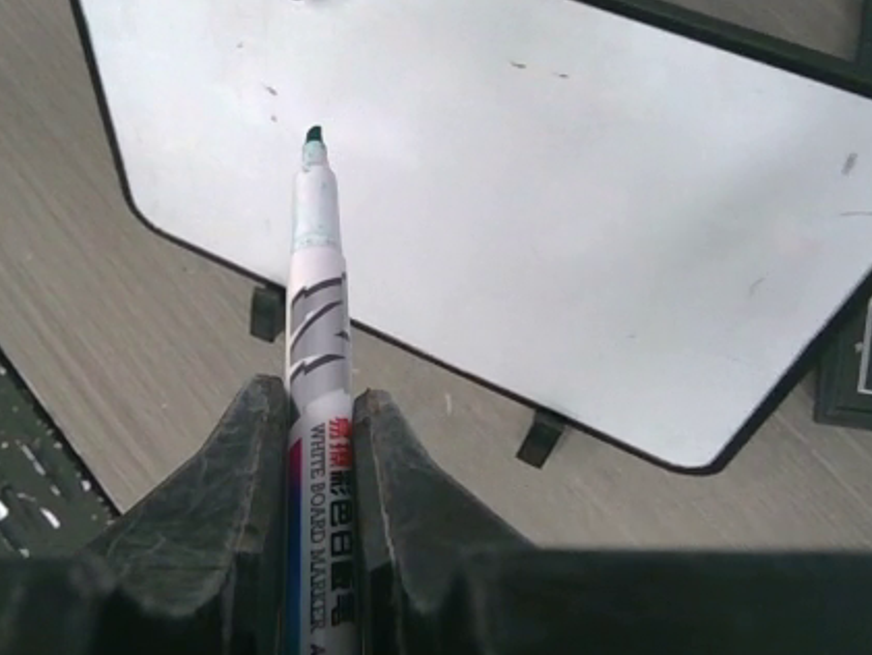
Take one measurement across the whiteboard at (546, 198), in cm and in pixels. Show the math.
Actual span ~ 29.4 cm
Endpoints: (87, 52), (851, 295)
Span in the image = sqrt((851 - 87)**2 + (295 - 52)**2) = 802 px
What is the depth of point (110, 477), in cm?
48.5
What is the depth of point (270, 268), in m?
0.42
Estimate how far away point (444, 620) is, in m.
0.04
